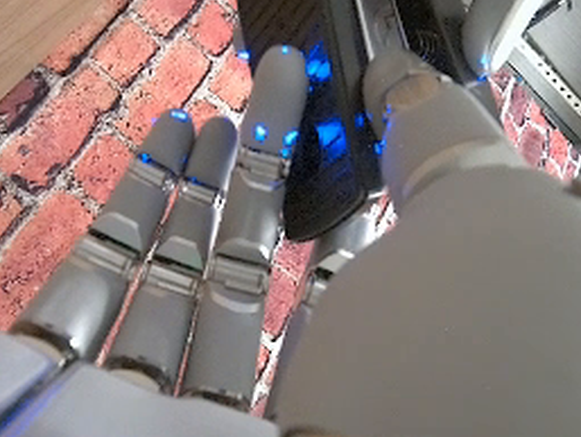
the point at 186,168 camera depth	14.1 centimeters
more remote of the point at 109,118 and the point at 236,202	the point at 109,118
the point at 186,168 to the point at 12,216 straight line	50.7 centimeters
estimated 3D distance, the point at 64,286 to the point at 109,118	59.4 centimeters
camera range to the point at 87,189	60.9 centimeters
